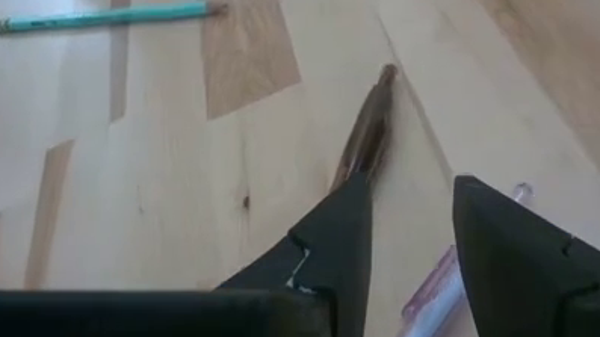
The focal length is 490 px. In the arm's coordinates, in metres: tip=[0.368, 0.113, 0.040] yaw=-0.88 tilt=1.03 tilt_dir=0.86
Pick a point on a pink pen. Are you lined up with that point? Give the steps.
Pink pen: at (428, 310)
Going straight down, the gripper lands at: (451, 274)
Gap right in the image ≈ -0.008 m
Gap up in the image ≈ -0.011 m
Image right, in the arm's axes = (cos(yaw), sin(yaw)) = (cos(-0.88), sin(-0.88)) = (0.637, -0.771)
Image up, in the arm's axes = (-sin(yaw), cos(yaw)) = (0.771, 0.637)
Move = gap right * image right + gap up * image up = -0.008 * (0.637, -0.771) + (-0.011) * (0.771, 0.637) = (-0.014, -0.001) m
Target = tip + move = (0.368, 0.113) + (-0.014, -0.001) = (0.354, 0.112) m
Distance to move = sqrt((-0.014)^2 + (-0.001)^2) = 0.014 m
Lined up (within 0.02 m)? 0.014 < 0.02, so yes
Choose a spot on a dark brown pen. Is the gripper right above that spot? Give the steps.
Dark brown pen: at (368, 144)
Going straight down, the gripper lands at: (451, 274)
Gap right in the image ≈ -0.025 m
Gap up in the image ≈ 0.049 m
Image right, in the arm's axes = (cos(yaw), sin(yaw)) = (cos(-0.88), sin(-0.88)) = (0.637, -0.771)
Image up, in the arm's axes = (-sin(yaw), cos(yaw)) = (0.771, 0.637)
Move = gap right * image right + gap up * image up = -0.025 * (0.637, -0.771) + 0.049 * (0.771, 0.637) = (0.022, 0.050) m
Target = tip + move = (0.368, 0.113) + (0.022, 0.050) = (0.390, 0.163) m
Distance to move = sqrt(0.022^2 + 0.050^2) = 0.055 m
Lined up (within 0.02 m)? 0.055 >= 0.02, so no
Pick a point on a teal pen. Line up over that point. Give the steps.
Teal pen: at (173, 12)
Going straight down, the gripper lands at: (451, 274)
Gap right in the image ≈ -0.140 m
Gap up in the image ≈ 0.159 m
Image right, in the arm's axes = (cos(yaw), sin(yaw)) = (cos(-0.88), sin(-0.88)) = (0.637, -0.771)
Image up, in the arm's axes = (-sin(yaw), cos(yaw)) = (0.771, 0.637)
Move = gap right * image right + gap up * image up = -0.140 * (0.637, -0.771) + 0.159 * (0.771, 0.637) = (0.033, 0.209) m
Target = tip + move = (0.368, 0.113) + (0.033, 0.209) = (0.401, 0.322) m
Distance to move = sqrt(0.033^2 + 0.209^2) = 0.212 m
Lined up already (within 0.02 m)? 0.212 >= 0.02, so no
